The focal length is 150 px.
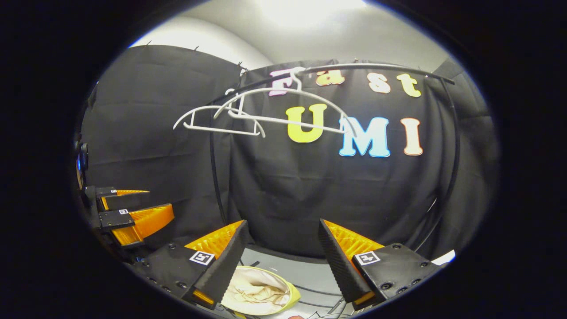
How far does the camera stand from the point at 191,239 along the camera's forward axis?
78.9 centimetres

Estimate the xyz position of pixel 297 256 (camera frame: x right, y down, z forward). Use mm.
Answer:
(112, 917, 979)

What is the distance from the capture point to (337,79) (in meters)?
0.858

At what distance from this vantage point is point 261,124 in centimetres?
108.3

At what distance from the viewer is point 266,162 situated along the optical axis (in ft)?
3.483

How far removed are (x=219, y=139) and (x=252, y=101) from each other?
0.472 meters

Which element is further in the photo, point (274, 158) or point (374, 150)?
point (274, 158)

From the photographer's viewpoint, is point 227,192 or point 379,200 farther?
point 227,192

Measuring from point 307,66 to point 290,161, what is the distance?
37.36 inches

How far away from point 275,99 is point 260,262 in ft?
5.129

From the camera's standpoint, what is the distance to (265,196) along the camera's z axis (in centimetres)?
105.8

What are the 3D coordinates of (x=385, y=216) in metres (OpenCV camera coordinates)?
(0.715, 0.435, 0.755)

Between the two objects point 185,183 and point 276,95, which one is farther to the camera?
point 276,95

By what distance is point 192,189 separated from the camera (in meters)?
0.873

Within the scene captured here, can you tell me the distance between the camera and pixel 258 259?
96.6cm

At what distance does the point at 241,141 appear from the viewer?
113.7cm

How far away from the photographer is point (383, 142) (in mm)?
759

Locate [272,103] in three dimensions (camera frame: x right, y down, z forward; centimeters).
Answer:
(-9.7, -55.3, 105.9)

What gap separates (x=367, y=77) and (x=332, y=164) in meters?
0.838

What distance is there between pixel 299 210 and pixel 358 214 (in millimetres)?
424

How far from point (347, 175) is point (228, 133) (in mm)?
1018
